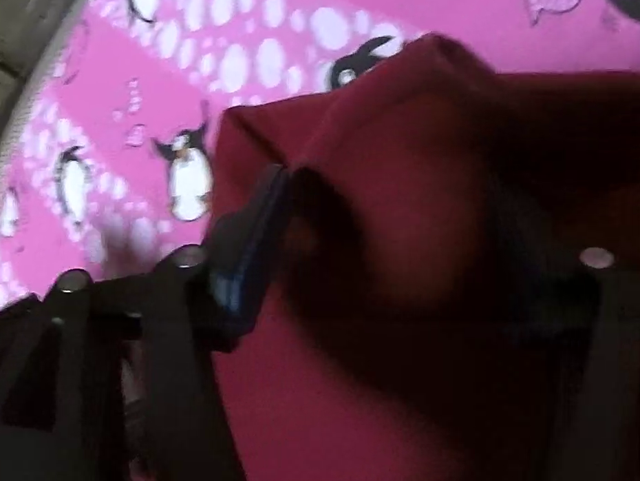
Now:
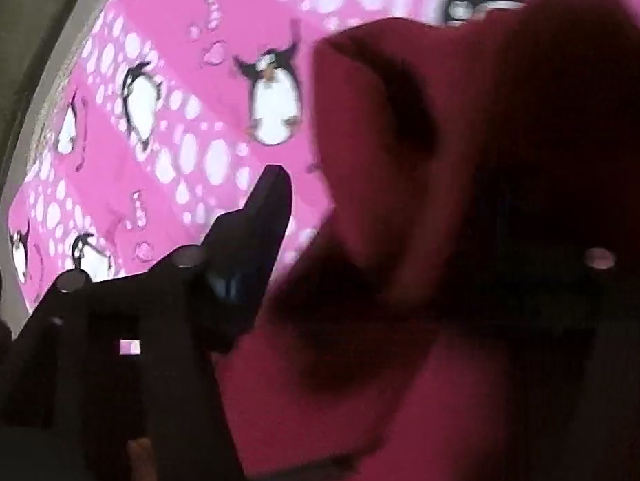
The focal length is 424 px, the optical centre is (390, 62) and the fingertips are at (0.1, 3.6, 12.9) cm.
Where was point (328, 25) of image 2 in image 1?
[233, 103]
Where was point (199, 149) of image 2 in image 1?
[125, 227]
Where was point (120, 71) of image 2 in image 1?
[54, 155]
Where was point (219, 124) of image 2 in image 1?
[143, 203]
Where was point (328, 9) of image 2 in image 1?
[233, 89]
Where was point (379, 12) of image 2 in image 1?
[277, 88]
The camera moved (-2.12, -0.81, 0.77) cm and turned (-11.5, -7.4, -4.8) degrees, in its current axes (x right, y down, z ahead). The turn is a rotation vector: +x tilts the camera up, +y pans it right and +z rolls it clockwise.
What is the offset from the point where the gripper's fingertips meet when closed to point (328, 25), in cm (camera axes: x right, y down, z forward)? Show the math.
In image 1: (233, 103)
Lens distortion: too large to triangulate
Estimated depth ≈ 19.4 cm
Right of the camera = (x − centre x) × depth ÷ focal length = (328 − 390) × 19.4 ÷ 424 = -2.8 cm
Down from the camera = (y − centre y) × depth ÷ focal length = (25 − 62) × 19.4 ÷ 424 = -1.7 cm
From the fingertips = (right, down, depth) − fingertips = (-2.8, -1.7, 19.4) − (0.1, 3.6, 12.9) = (-2.9, -5.3, 6.5) cm
Between the fingers? no
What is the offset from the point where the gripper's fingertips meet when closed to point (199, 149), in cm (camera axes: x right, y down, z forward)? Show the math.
In image 1: (125, 227)
Lens distortion: too large to triangulate
Estimated depth ≈ 21.3 cm
Right of the camera ≈ -10.5 cm
Down from the camera ≈ 4.7 cm
From the fingertips = (right, down, depth) − fingertips = (-10.5, 4.7, 21.3) − (0.1, 3.6, 12.9) = (-10.6, 1.1, 8.4) cm
Between the fingers? no
